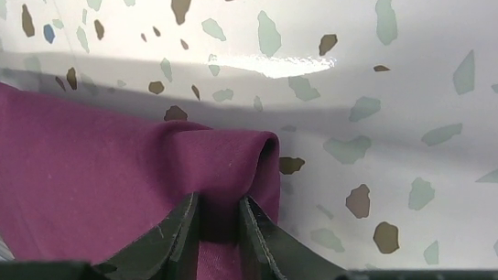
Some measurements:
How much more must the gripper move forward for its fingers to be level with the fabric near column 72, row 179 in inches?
roughly 1.4 inches

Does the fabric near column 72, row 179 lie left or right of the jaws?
left

